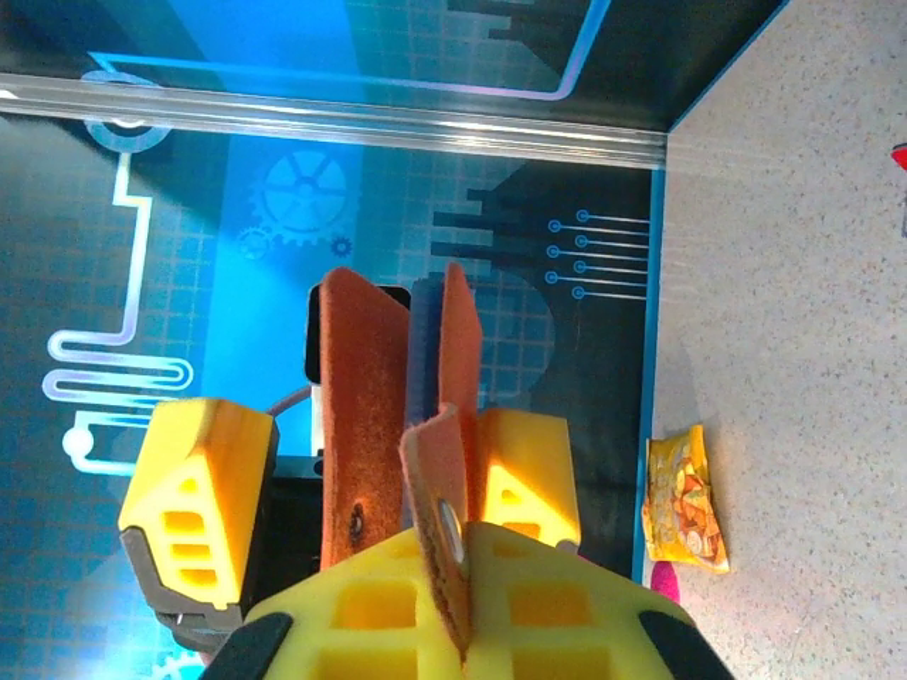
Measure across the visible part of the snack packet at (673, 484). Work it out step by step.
True size ≈ 12.8 cm
Endpoints: (664, 438), (689, 564)
Size in the image = √((689 − 664)² + (564 − 438)²) = 128 px
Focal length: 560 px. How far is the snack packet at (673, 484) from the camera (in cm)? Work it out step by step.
Depth = focal length × true size / size in the image = 560 × 12.8 / 128 = 56.0 cm
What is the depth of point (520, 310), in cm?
77.2
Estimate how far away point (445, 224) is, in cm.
77.7
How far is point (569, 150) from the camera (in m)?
0.775
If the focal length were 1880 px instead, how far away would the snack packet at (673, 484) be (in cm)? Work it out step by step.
Depth = focal length × true size / size in the image = 1880 × 12.8 / 128 = 188.0 cm
